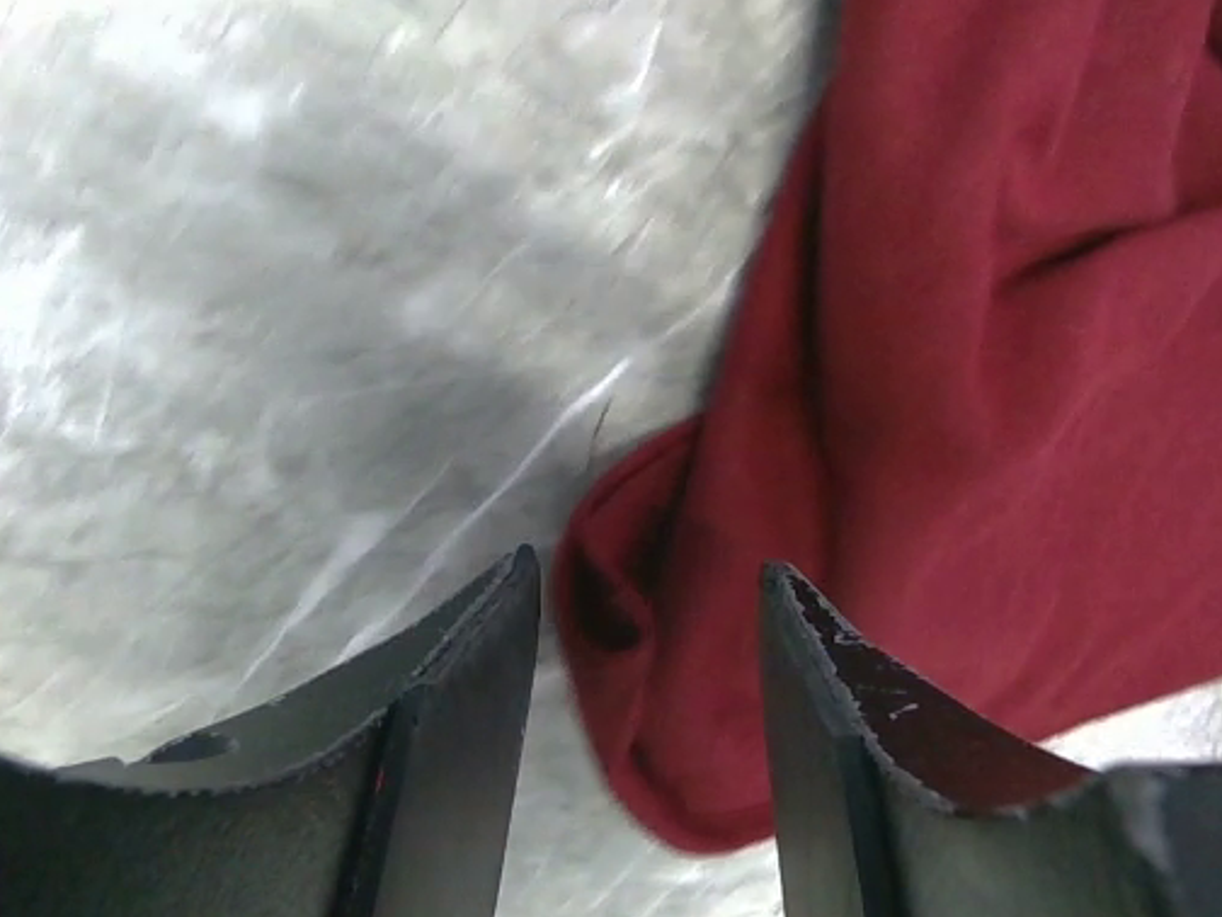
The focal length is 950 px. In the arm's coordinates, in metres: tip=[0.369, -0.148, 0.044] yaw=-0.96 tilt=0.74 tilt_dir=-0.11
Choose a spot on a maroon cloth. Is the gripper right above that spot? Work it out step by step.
Maroon cloth: pixel (1082, 401)
Where the gripper would land: (570, 518)
Offset right in the image ~ 0.102 m
Offset up in the image ~ 0.014 m
Image right, in the arm's axes = (cos(yaw), sin(yaw)) = (cos(-0.96), sin(-0.96)) = (0.574, -0.819)
Image up, in the arm's axes = (-sin(yaw), cos(yaw)) = (0.819, 0.574)
Move = offset right * image right + offset up * image up = 0.102 * (0.574, -0.819) + 0.014 * (0.819, 0.574) = (0.070, -0.076) m
New position = tip + move = (0.369, -0.148) + (0.070, -0.076) = (0.439, -0.224) m
Length of the move = sqrt(0.070**2 + (-0.076)**2) = 0.103 m
Lined up (within 0.02 m)? 0.103 >= 0.02, so no
